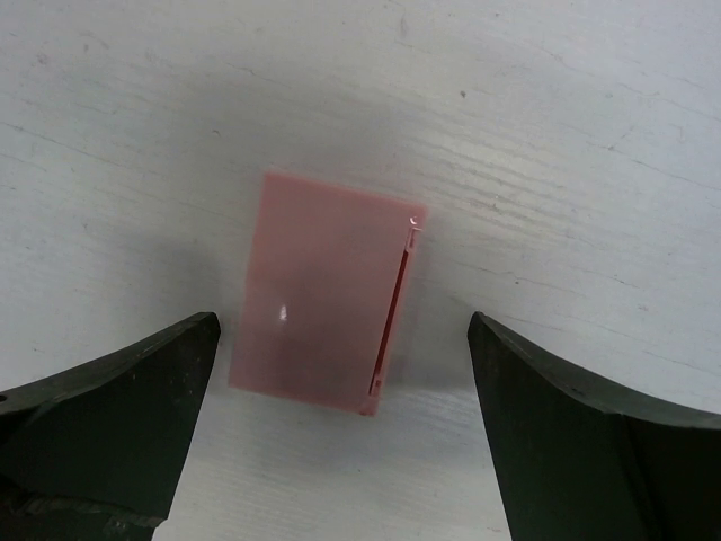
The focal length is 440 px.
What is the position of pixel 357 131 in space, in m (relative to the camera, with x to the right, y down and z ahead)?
(-0.001, -0.046, 0.138)

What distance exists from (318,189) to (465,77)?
5.7 cm

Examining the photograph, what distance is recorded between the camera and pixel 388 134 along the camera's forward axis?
0.138 m

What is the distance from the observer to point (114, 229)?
0.146 metres

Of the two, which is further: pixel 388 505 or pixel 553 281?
pixel 388 505

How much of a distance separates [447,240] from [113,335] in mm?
121

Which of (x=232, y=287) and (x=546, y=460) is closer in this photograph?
(x=546, y=460)

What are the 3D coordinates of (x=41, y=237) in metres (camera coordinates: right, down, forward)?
(-0.108, -0.013, 0.147)

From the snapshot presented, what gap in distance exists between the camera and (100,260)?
14.9cm

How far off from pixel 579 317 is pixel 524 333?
0.064ft

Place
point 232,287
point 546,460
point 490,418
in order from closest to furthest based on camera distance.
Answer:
1. point 546,460
2. point 490,418
3. point 232,287

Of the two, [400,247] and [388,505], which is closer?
[400,247]

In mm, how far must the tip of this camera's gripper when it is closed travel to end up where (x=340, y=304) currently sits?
7

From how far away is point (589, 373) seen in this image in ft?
0.314

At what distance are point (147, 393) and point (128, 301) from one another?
6.0cm

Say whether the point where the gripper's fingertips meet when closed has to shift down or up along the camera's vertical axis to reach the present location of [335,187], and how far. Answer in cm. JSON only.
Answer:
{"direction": "up", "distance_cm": 4.5}

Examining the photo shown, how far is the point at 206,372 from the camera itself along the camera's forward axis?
144 millimetres

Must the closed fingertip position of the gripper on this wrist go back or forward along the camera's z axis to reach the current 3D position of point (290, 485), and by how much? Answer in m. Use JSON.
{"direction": "forward", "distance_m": 0.019}

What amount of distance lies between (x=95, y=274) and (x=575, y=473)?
0.500ft

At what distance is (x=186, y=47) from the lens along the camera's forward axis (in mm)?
133

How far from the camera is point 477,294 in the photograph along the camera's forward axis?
5.88 inches

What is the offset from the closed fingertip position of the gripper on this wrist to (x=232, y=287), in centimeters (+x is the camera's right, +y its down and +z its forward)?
(-3.7, -1.3, 0.1)

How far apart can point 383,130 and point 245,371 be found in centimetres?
9.4

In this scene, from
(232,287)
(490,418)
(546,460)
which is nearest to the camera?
(546,460)

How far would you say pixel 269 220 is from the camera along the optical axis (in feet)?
0.469

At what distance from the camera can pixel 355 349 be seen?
152 millimetres

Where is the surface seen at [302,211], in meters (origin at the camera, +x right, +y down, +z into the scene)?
(-0.019, -0.021, 0.142)
